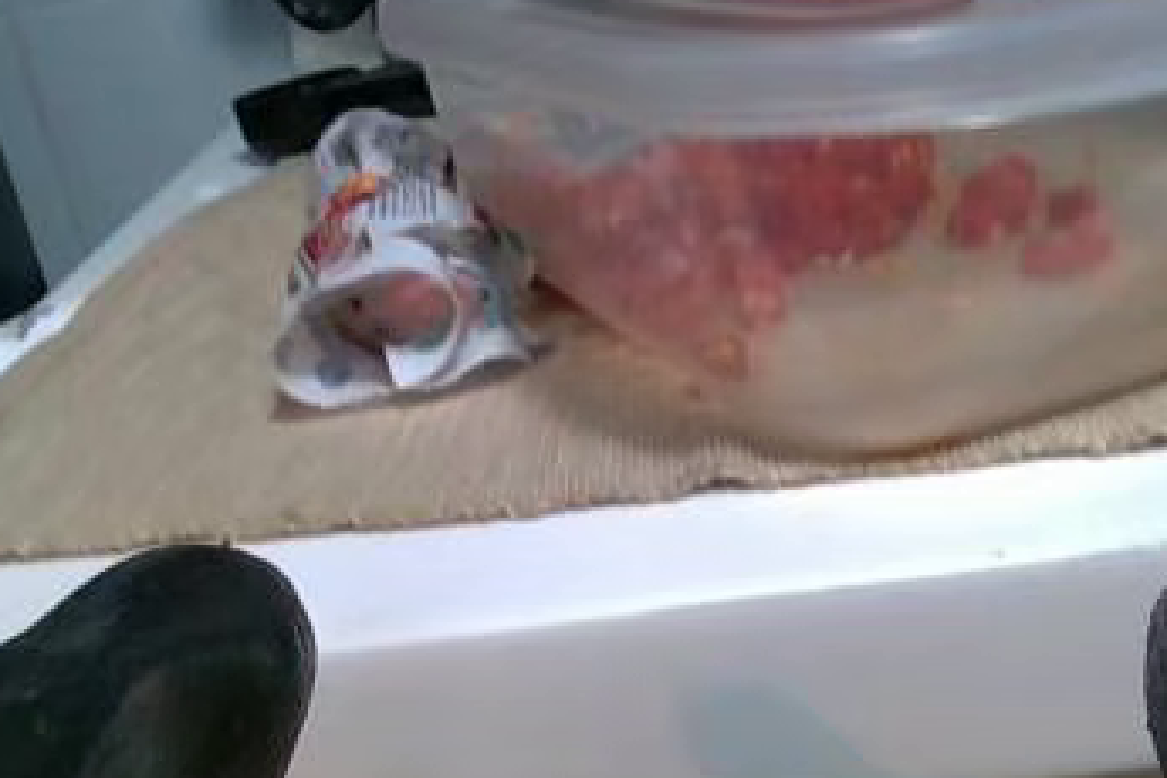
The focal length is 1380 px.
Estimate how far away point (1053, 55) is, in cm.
14.7
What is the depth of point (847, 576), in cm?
16.6
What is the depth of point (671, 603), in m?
0.166
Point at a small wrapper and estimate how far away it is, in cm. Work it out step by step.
Pixel: (400, 289)
Edge pixels: (294, 261), (521, 251)
Apparent size = √((521 − 294)² + (261 − 251)²) = 227 px
True size ≈ 3.9 cm
Distance from the camera = focal length × true size ÷ apparent size = 1380 × 3.9 ÷ 227 = 23.7 cm
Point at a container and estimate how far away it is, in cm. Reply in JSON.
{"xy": [918, 170], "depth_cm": 15.7}
